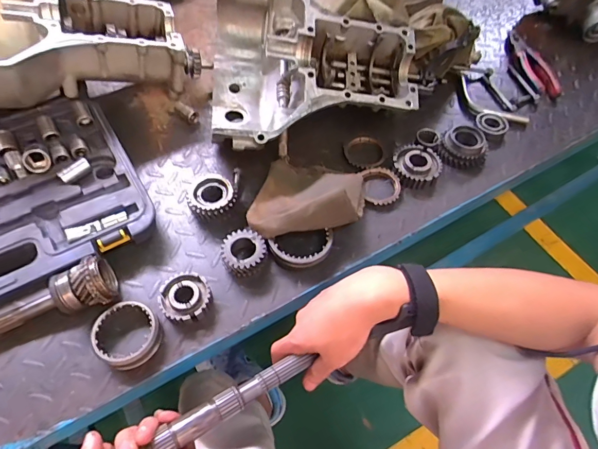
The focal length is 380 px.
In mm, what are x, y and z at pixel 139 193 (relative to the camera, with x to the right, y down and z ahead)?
(-203, -39, 483)

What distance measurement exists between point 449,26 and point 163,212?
0.54 metres

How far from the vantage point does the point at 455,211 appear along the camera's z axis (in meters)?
0.53

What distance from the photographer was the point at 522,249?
1332 mm

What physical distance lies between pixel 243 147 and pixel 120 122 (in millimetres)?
251

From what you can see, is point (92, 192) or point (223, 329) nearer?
point (223, 329)

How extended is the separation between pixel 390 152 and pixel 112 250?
41.4 cm

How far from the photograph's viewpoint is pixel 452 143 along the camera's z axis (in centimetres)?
57.2

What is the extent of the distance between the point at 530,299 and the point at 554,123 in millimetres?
433

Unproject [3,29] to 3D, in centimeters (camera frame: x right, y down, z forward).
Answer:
(-46.7, -30.8, 59.8)

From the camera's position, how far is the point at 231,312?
1.453 ft

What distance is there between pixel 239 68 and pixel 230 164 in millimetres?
188

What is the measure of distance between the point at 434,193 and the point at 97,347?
46.6cm

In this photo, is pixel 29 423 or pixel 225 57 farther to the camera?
pixel 225 57

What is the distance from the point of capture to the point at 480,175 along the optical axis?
1.887 feet

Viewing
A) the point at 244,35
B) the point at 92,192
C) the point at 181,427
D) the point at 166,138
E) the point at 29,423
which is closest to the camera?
the point at 181,427

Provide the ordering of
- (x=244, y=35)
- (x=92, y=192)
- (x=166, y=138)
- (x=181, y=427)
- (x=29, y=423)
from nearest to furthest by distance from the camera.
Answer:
(x=181, y=427)
(x=29, y=423)
(x=92, y=192)
(x=166, y=138)
(x=244, y=35)

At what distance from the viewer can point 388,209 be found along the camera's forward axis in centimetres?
52.8

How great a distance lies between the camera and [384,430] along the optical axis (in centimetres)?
99.8

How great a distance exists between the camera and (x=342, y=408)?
1.04m

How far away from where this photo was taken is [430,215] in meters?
0.53

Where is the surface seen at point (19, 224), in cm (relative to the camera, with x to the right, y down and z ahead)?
(-34.2, 0.0, 46.2)
